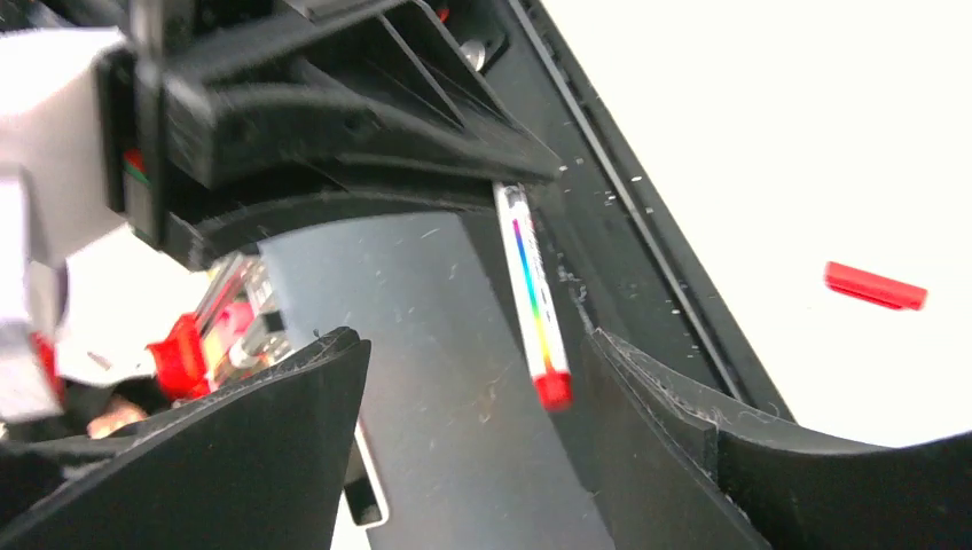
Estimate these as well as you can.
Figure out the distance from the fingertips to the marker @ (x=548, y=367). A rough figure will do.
Around 1 inch.
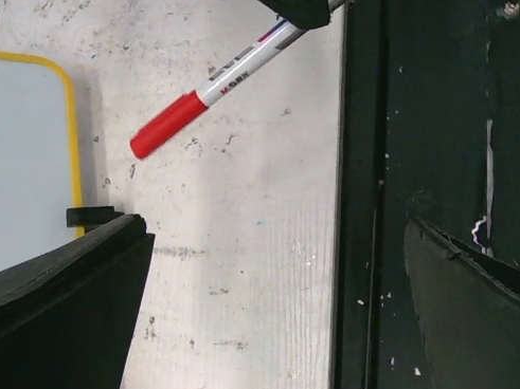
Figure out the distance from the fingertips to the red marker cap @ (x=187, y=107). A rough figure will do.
Around 3 inches.
